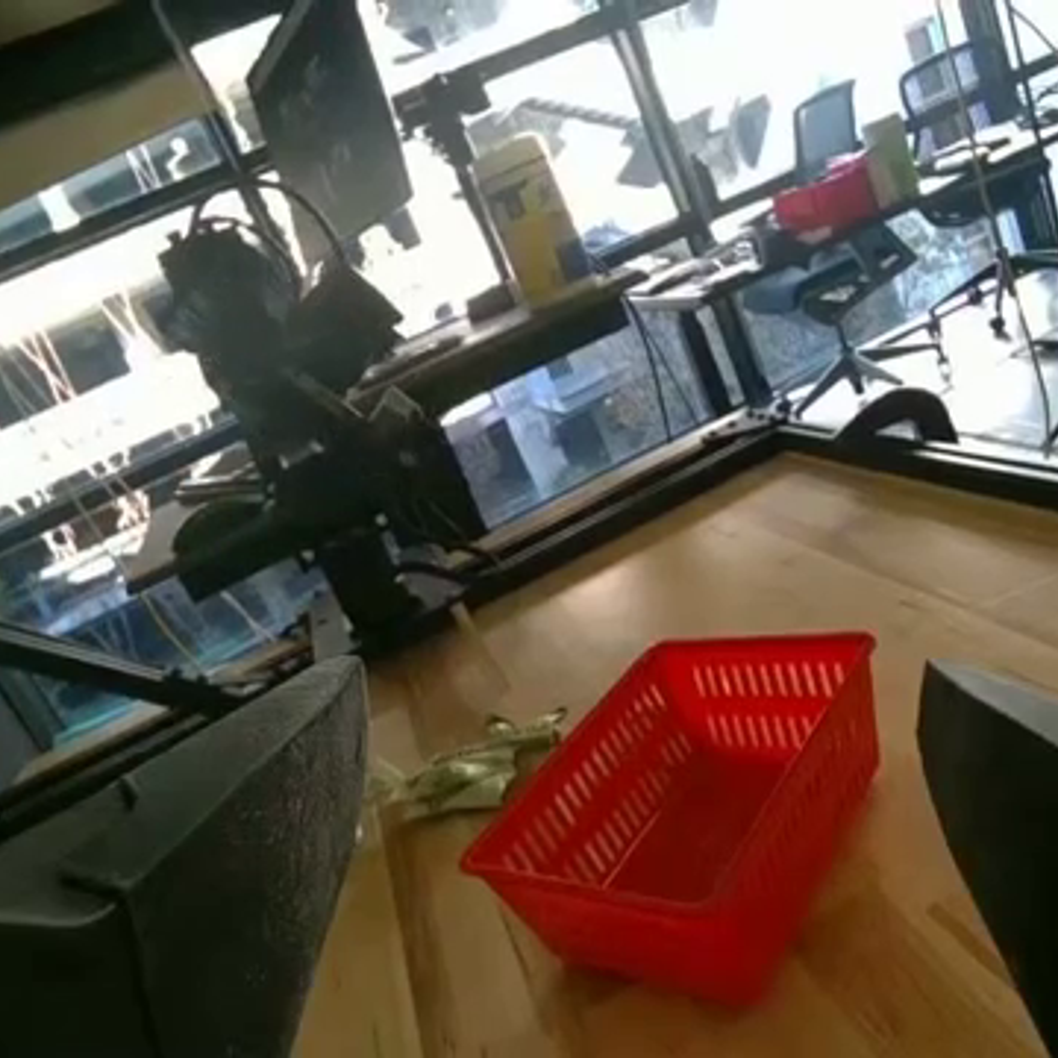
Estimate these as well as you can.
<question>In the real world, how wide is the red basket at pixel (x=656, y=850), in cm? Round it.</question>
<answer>about 17 cm</answer>
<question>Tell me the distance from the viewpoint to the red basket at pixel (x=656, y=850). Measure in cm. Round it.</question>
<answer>about 39 cm</answer>
